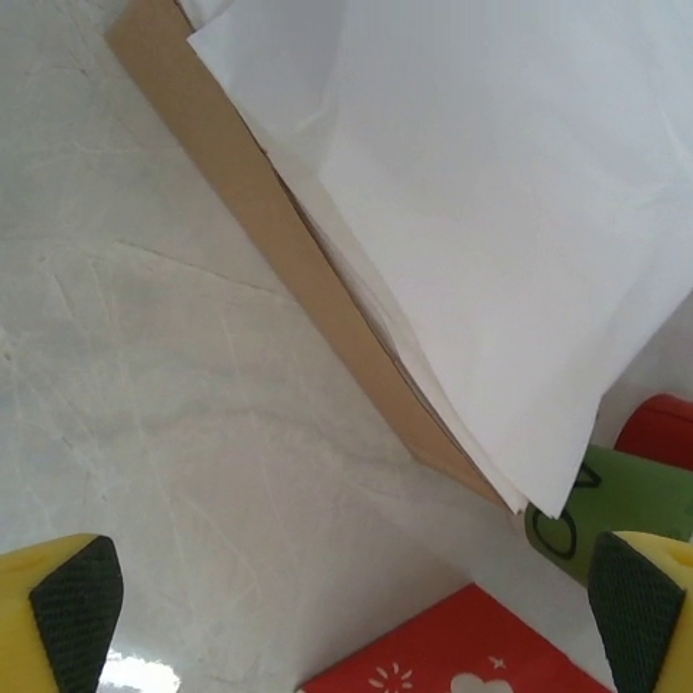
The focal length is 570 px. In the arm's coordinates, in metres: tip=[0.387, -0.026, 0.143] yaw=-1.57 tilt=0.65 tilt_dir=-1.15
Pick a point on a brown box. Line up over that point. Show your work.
Brown box: pixel (147, 39)
Spot straight below the gripper: (147, 394)
Gap right in the image ≈ -0.003 m
Gap up in the image ≈ 0.100 m
Image right, in the arm's axes = (cos(yaw), sin(yaw)) = (cos(-1.57), sin(-1.57)) = (0.001, -1.000)
Image up, in the arm's axes = (-sin(yaw), cos(yaw)) = (1.000, 0.001)
Move = gap right * image right + gap up * image up = -0.003 * (0.001, -1.000) + 0.100 * (1.000, 0.001) = (0.100, 0.003) m
Goal = tip + move = (0.387, -0.026) + (0.100, 0.003) = (0.487, -0.023) m
Length of the move = sqrt(0.100^2 + 0.003^2) = 0.100 m
Already lined up (within 0.02 m)? 0.100 >= 0.02, so no
